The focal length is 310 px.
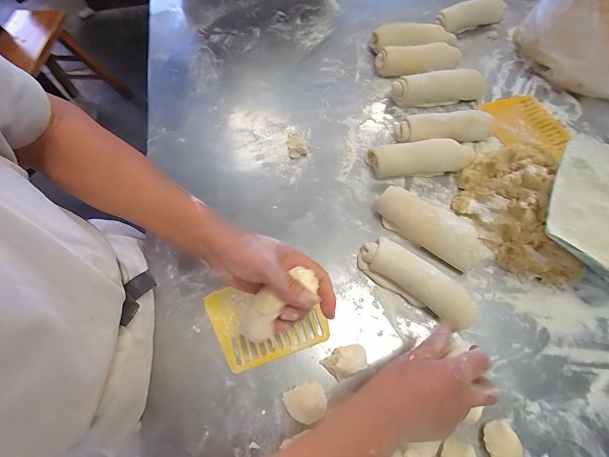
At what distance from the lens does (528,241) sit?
439 mm

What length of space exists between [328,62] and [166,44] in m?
0.377

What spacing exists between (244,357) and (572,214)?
1.578 feet

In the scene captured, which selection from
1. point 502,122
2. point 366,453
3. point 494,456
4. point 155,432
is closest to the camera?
point 366,453

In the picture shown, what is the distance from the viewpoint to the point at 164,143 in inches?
22.90

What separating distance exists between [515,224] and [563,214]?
0.058m

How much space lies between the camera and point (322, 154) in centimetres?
55.8

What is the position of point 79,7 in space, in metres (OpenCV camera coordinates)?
(-1.435, -1.405, 1.969)

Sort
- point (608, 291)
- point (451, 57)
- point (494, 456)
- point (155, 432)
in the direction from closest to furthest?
point (494, 456) → point (155, 432) → point (608, 291) → point (451, 57)

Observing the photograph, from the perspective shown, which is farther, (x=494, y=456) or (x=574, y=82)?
(x=574, y=82)

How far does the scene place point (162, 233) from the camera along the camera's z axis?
35.6cm

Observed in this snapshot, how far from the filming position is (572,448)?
379 millimetres

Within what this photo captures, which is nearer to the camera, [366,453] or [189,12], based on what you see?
[366,453]

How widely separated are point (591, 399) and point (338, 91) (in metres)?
0.634

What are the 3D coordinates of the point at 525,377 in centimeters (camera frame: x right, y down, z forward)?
(29.5, 19.9, 41.2)

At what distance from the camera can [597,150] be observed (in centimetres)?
41.8

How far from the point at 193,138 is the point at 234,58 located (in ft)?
0.743

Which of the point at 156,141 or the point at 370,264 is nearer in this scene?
the point at 370,264

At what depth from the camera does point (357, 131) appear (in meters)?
0.589

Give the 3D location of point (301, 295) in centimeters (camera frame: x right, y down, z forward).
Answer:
(-0.3, 7.0, 32.4)

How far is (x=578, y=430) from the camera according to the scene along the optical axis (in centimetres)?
38.6

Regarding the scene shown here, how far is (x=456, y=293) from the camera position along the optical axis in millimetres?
417

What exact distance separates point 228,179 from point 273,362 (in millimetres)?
311
